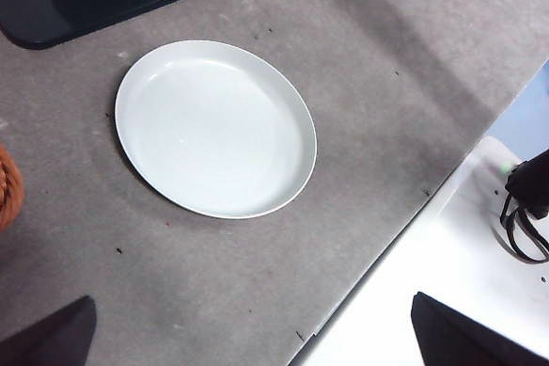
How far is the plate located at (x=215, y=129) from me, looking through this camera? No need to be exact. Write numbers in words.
Three hundred ninety-nine millimetres.
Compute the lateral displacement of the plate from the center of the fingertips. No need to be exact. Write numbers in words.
Left by thirty-eight millimetres.
